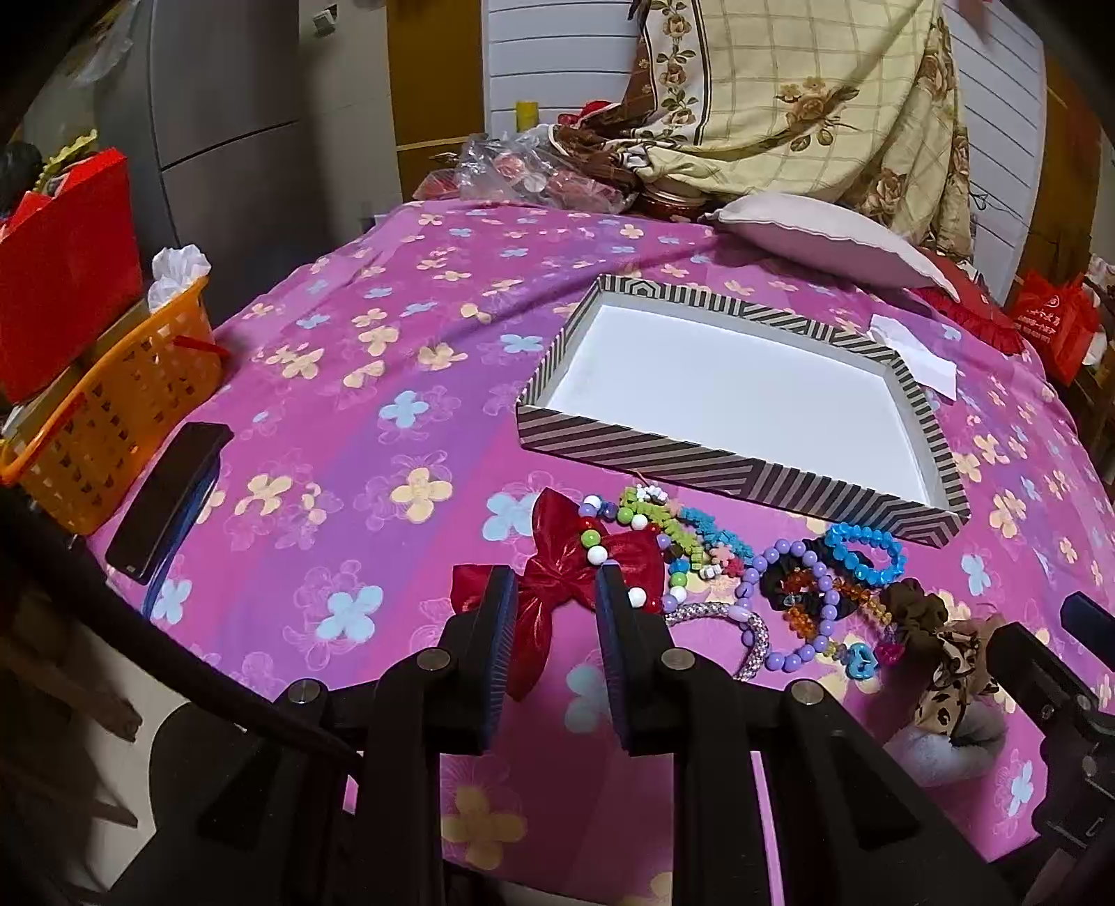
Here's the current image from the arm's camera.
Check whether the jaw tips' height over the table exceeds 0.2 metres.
no
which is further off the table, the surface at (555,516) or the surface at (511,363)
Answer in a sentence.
Of the surface at (555,516) and the surface at (511,363), the surface at (555,516) is higher.
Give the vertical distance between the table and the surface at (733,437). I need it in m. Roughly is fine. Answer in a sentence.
Relative to the table, the height of the surface at (733,437) is 0.00 metres.
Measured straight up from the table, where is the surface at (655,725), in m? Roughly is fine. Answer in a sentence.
Measured up from the table, the surface at (655,725) is at 0.12 metres.
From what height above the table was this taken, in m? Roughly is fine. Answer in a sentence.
The lens's height over the table is 0.20 metres.
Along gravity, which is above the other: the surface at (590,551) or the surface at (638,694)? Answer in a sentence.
The one that's higher is the surface at (638,694).
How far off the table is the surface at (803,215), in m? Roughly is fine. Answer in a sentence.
Relative to the table, the height of the surface at (803,215) is 0.10 metres.
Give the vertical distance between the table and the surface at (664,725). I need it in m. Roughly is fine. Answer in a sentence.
Measured up from the table, the surface at (664,725) is at 0.12 metres.
